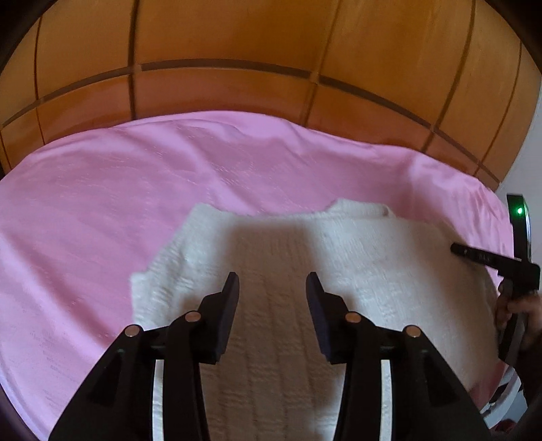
**Question:** Need the camera-distance difference: the spot at pixel x=308, y=188 minus the spot at pixel x=309, y=260. (Unit: meters)
**Answer:** approximately 0.103 metres

**Question:** Find the depth of the spot at pixel x=212, y=315. (Unit: meters)
**Answer:** approximately 0.080 metres

**Question:** Please determine how far apart the spot at pixel x=220, y=243 and the spot at pixel x=309, y=260 are. (Unit: meters)
**Answer:** approximately 0.077 metres

**Question:** Give me the depth of the spot at pixel x=359, y=165. (Unit: meters)
**Answer:** approximately 0.364 metres

**Question:** If you measured straight from the spot at pixel x=359, y=165 to the spot at pixel x=308, y=188 with a ruler, what would you get, in meters?
**Answer:** approximately 0.164 metres

**Question:** Compute the depth of the spot at pixel x=207, y=222 in camera coordinates. (Unit: meters)
**Answer:** approximately 0.187 metres

**Question:** From where the camera stands, is the spot at pixel x=220, y=243 or the spot at pixel x=291, y=319 closer?
**Answer:** the spot at pixel x=291, y=319

